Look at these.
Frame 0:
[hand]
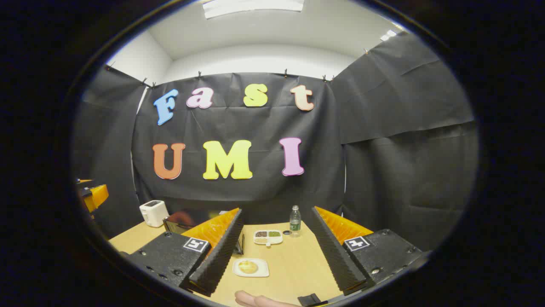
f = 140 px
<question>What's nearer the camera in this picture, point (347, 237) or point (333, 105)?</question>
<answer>point (347, 237)</answer>
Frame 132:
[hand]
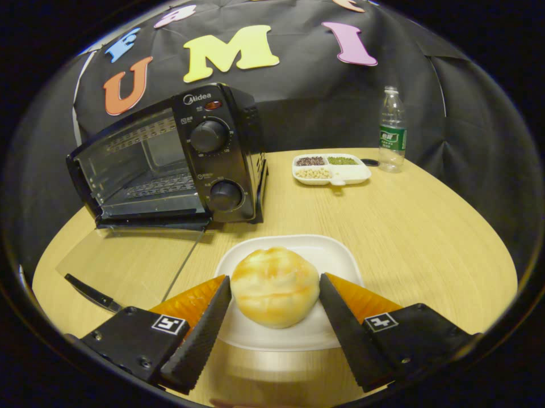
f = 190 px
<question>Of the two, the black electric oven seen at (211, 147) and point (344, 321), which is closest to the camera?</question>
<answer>point (344, 321)</answer>
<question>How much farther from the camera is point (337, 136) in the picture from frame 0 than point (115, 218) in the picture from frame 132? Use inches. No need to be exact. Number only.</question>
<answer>31</answer>
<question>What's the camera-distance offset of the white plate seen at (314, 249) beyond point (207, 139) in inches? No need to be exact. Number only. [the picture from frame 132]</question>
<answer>2</answer>
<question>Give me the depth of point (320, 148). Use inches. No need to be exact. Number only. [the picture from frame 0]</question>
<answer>40</answer>
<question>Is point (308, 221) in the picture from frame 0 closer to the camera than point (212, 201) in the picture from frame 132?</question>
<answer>no</answer>
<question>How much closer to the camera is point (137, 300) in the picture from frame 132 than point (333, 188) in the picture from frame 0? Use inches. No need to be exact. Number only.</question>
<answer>33</answer>
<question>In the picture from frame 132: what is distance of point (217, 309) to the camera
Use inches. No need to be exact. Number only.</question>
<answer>4</answer>
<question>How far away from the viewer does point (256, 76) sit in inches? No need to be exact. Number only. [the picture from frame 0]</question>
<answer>40</answer>
